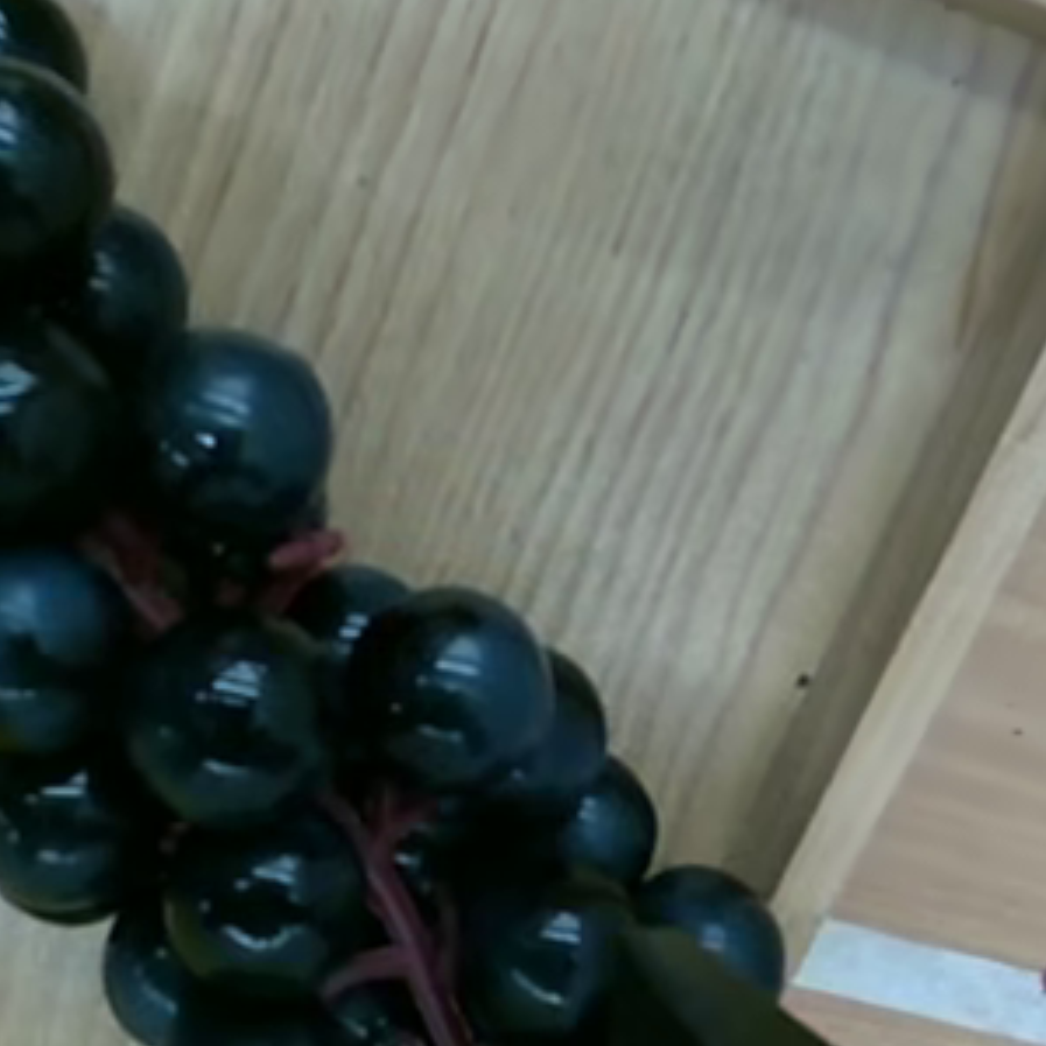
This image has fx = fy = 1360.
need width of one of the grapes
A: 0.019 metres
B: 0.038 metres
A
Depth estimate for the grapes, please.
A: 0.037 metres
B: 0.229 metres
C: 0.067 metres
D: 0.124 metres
D
